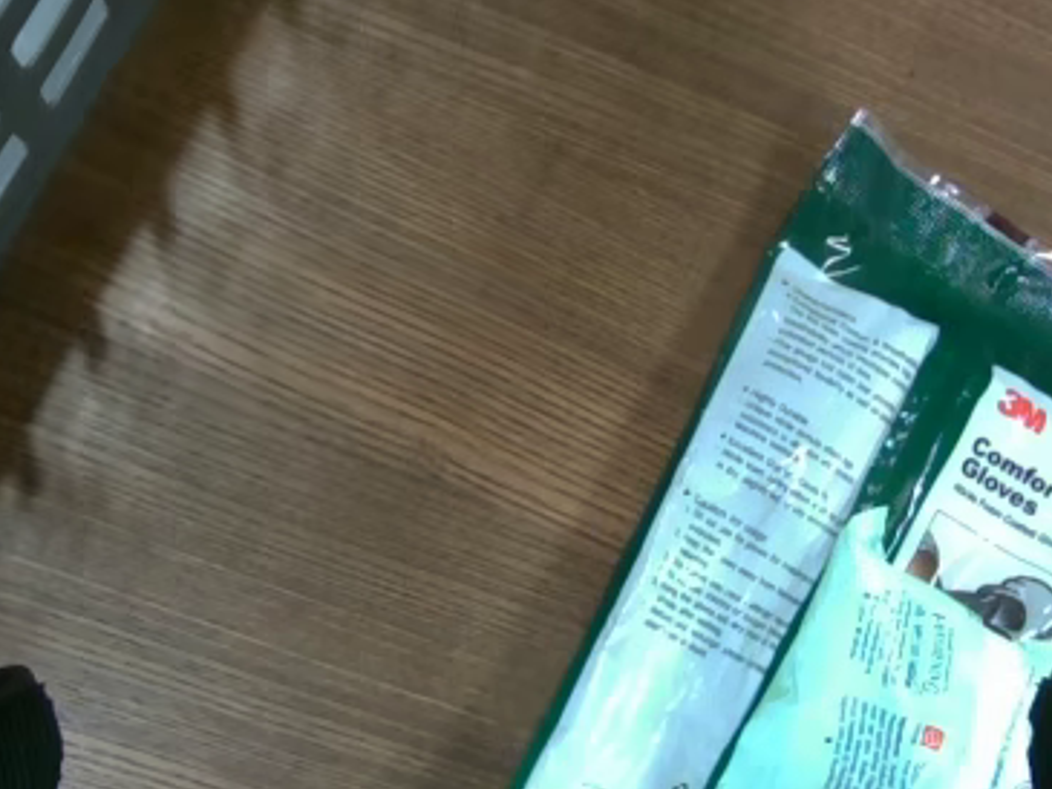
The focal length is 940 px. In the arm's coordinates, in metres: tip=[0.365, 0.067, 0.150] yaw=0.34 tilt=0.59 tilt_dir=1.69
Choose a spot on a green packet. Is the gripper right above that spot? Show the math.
Green packet: at (938, 387)
Spot straight below the gripper: (452, 580)
Gap right in the picture ≈ 0.135 m
Gap up in the picture ≈ 0.055 m
Picture right, in the arm's axes = (cos(yaw), sin(yaw)) = (cos(0.34), sin(0.34)) = (0.943, 0.333)
Picture up, in the arm's axes = (-sin(yaw), cos(yaw)) = (-0.333, 0.943)
Move = gap right × picture right + gap up × picture up = 0.135 × (0.943, 0.333) + 0.055 × (-0.333, 0.943) = (0.109, 0.097) m
Target = tip + move = (0.365, 0.067) + (0.109, 0.097) = (0.474, 0.164) m
Length of the move = √(0.109² + 0.097²) = 0.146 m
Lined up (within 0.02 m)? 0.146 ≥ 0.02, so no
